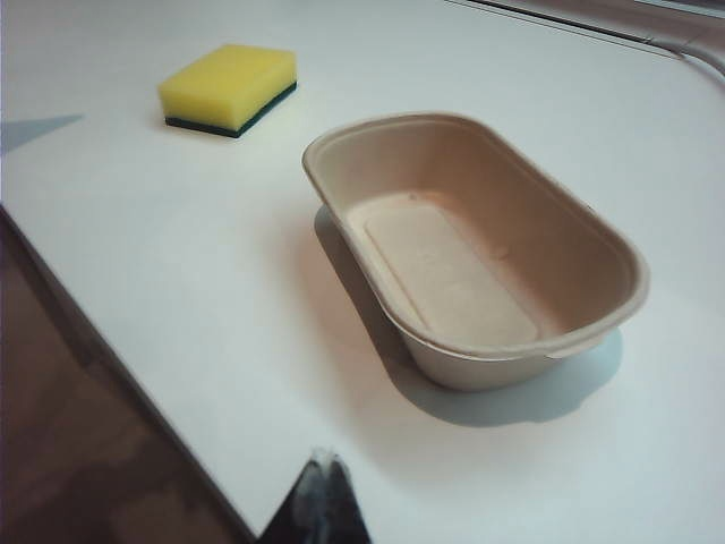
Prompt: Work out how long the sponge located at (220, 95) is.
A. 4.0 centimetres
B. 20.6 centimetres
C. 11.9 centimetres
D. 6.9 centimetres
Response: C

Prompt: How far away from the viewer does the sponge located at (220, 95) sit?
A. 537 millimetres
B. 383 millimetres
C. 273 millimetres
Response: B

